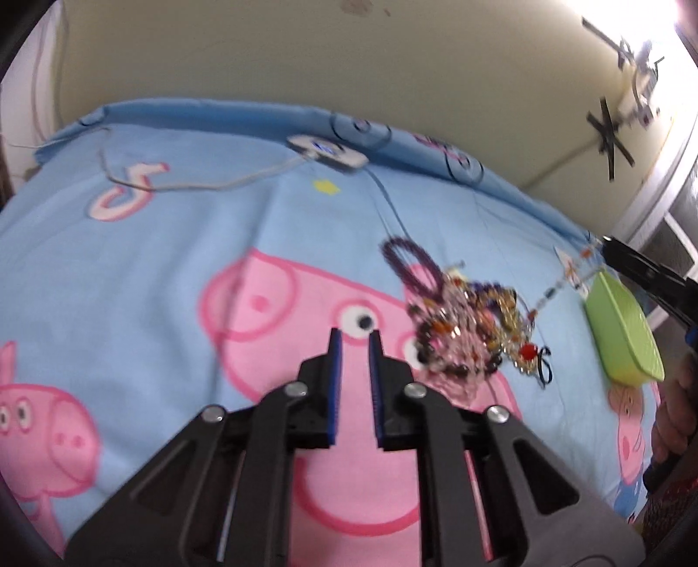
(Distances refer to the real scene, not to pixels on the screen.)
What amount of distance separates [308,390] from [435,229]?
0.231 metres

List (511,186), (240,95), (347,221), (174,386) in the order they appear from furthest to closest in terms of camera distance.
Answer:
(511,186) > (240,95) > (347,221) > (174,386)

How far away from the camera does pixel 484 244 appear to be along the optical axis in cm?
28.3

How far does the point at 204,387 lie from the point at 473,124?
1.425ft

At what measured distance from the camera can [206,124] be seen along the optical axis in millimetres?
280

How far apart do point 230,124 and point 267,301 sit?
274mm

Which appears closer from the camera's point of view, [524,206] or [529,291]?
[529,291]

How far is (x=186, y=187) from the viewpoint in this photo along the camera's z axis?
204 mm

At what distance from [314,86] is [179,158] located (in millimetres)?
192

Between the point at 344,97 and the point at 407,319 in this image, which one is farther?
the point at 344,97

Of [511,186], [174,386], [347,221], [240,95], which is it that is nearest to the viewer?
[174,386]

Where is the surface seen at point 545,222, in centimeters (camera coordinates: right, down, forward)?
(34.8, -9.8, 38.9)

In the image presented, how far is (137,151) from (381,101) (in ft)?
1.062

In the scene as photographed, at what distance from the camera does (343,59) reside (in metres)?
0.259

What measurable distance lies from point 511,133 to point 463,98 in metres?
0.103

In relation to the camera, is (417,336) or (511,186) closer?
(417,336)

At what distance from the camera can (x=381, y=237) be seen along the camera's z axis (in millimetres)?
232

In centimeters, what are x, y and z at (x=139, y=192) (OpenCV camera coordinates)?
(-19.8, -7.9, 18.4)

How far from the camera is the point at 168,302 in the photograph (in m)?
0.134

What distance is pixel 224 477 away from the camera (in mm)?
52

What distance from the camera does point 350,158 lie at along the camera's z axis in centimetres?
30.5

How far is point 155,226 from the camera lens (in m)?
0.166

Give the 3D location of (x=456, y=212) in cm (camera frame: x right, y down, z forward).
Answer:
(12.9, -8.0, 31.1)
